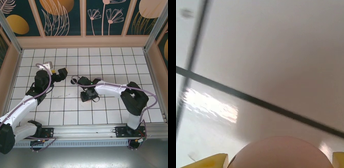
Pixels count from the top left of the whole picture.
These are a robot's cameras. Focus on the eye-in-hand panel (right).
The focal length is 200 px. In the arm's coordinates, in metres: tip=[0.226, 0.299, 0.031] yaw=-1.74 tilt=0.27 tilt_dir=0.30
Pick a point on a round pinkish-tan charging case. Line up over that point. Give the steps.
Round pinkish-tan charging case: at (281, 167)
Spot straight below the gripper: (280, 164)
Offset right in the picture ≈ 0.002 m
Offset up in the picture ≈ 0.007 m
Picture right, in the arm's axes = (cos(yaw), sin(yaw)) = (cos(-1.74), sin(-1.74)) = (-0.168, -0.986)
Picture up, in the arm's axes = (-sin(yaw), cos(yaw)) = (0.986, -0.168)
Move = offset right × picture right + offset up × picture up = 0.002 × (-0.168, -0.986) + 0.007 × (0.986, -0.168) = (0.007, -0.003) m
New position = tip + move = (0.226, 0.299) + (0.007, -0.003) = (0.233, 0.296) m
Distance to move = √(0.007² + (-0.003)²) = 0.008 m
Lined up before moving (within 0.02 m)? 0.008 < 0.02, so yes
